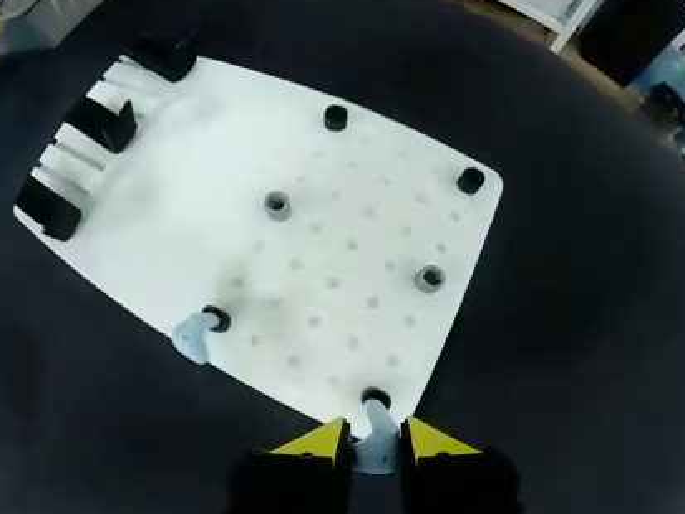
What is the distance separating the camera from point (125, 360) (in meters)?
0.155

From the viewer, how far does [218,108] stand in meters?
0.192

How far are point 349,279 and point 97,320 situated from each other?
143mm

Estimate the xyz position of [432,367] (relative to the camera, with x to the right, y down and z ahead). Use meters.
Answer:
(0.042, 0.052, 0.158)

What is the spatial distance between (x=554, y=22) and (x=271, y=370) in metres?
1.924

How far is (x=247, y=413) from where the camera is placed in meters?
0.151

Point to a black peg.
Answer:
(374, 393)

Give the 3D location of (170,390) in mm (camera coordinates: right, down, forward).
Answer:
(-89, 63, 152)

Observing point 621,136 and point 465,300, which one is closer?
point 465,300

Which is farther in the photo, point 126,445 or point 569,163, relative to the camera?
point 569,163

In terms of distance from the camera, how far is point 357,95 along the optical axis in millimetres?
203

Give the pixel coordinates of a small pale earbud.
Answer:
(374, 446)

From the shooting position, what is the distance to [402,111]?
0.657ft

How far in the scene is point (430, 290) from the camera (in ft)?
0.536

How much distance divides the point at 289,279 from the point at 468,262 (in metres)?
0.090

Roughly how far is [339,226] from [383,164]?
0.142ft

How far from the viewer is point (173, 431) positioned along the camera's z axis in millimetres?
146

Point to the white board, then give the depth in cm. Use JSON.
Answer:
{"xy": [330, 208], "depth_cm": 17.6}

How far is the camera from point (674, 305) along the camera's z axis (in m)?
0.174
